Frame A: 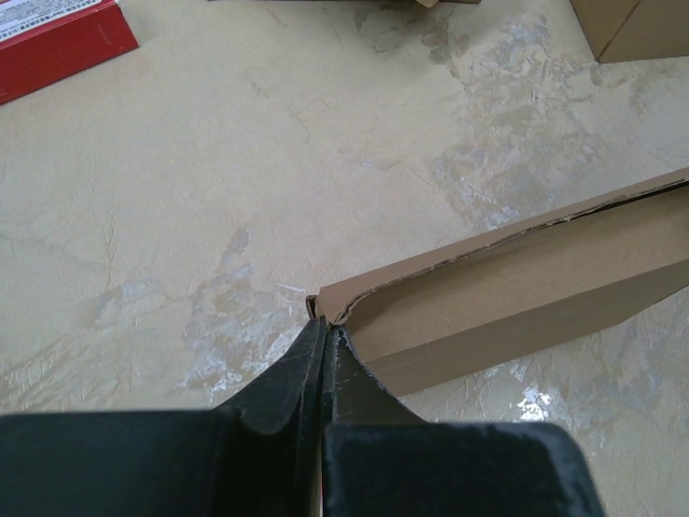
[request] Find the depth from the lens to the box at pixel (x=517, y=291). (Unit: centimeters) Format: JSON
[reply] {"estimate_cm": 15.5}
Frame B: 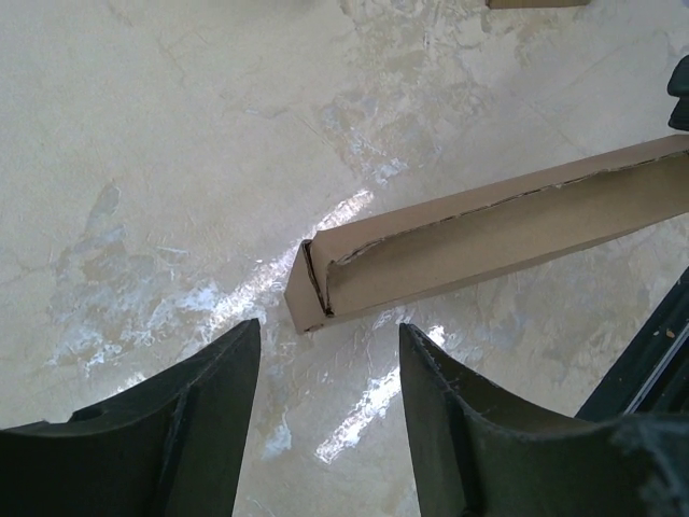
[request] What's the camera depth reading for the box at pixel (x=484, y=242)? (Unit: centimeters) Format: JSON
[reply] {"estimate_cm": 16.9}
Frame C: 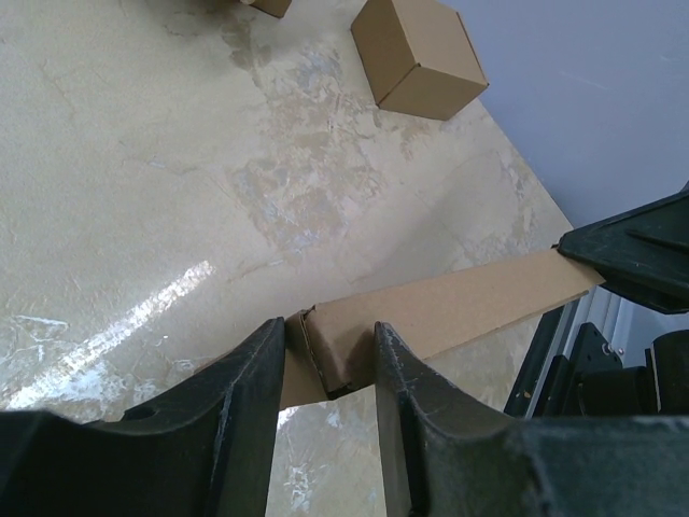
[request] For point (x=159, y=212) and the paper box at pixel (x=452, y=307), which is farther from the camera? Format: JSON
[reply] {"estimate": "point (x=159, y=212)"}
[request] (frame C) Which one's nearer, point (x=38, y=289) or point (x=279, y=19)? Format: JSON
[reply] {"estimate": "point (x=38, y=289)"}
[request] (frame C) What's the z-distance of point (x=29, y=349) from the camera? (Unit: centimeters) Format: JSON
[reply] {"estimate_cm": 20.0}
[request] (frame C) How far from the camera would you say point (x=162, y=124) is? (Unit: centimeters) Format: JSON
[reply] {"estimate_cm": 28.1}
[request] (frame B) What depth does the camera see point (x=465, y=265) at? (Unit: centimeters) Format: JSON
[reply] {"estimate_cm": 16.7}
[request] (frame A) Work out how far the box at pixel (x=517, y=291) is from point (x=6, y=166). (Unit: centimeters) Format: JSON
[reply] {"estimate_cm": 38.1}
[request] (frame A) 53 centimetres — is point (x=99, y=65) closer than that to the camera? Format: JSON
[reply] {"estimate": true}
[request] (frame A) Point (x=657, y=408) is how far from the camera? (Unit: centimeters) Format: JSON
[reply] {"estimate_cm": 26.9}
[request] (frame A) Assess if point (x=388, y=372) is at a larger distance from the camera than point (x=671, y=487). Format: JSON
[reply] {"estimate": false}
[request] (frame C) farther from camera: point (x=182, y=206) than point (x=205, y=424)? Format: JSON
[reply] {"estimate": true}
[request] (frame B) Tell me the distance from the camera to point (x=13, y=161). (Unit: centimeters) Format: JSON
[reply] {"estimate_cm": 26.4}
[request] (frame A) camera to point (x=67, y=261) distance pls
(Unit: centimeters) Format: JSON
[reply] {"estimate_cm": 29.8}
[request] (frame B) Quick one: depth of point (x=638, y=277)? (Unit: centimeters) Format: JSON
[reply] {"estimate_cm": 34.1}
